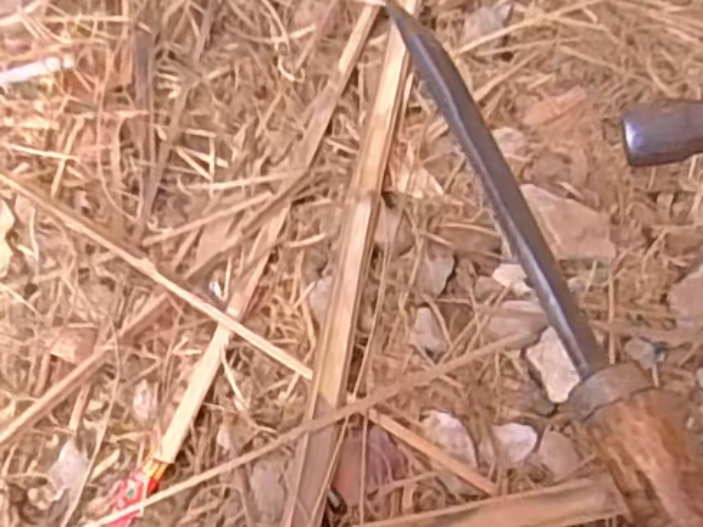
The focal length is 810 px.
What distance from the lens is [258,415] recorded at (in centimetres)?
73.6

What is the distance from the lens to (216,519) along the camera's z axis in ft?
2.256

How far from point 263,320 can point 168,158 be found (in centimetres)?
20.7

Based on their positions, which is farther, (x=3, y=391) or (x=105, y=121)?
(x=105, y=121)

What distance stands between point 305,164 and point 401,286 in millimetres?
162

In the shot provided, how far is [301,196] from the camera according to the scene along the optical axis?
81.4cm

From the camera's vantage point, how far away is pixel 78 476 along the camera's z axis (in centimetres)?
70.7

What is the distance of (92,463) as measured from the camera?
71.2cm

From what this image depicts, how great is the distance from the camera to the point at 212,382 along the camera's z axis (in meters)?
0.718

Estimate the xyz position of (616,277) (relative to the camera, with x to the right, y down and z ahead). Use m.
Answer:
(0.254, 0.014, 0.786)

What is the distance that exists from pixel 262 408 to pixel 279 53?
394 mm

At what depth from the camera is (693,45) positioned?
88.5 cm

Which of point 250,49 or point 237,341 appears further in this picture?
point 250,49

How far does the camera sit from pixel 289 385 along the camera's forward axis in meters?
0.734

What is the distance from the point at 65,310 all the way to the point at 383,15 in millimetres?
470

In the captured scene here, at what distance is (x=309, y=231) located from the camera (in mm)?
802

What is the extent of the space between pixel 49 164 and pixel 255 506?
0.411 metres

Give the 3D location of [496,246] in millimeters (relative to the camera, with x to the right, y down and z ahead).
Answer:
(141, -16, 794)

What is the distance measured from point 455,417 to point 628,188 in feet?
0.979

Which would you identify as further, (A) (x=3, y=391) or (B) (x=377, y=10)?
(B) (x=377, y=10)

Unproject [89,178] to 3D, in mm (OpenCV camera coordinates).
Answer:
(-265, -86, 825)
